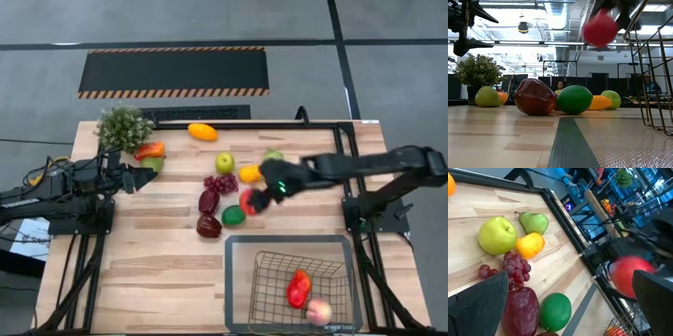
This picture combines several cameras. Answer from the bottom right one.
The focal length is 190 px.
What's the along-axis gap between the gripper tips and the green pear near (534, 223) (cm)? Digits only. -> 41.1
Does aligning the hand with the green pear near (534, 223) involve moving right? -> No.
